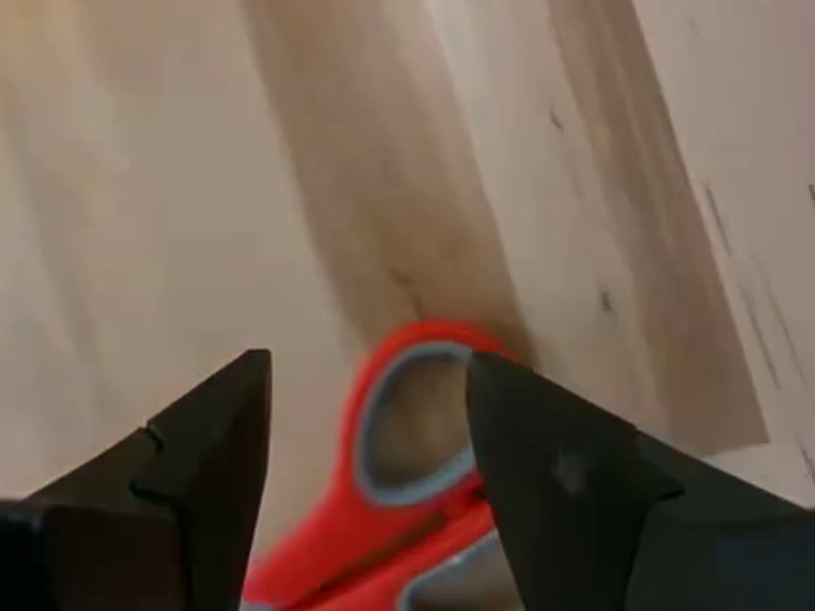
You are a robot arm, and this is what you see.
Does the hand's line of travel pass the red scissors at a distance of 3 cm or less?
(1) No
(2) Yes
1
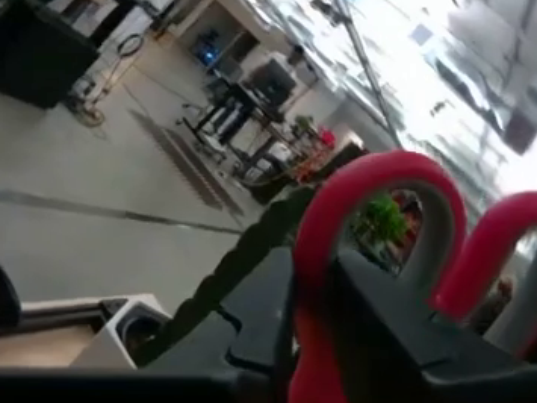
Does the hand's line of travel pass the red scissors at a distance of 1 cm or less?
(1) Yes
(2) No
2
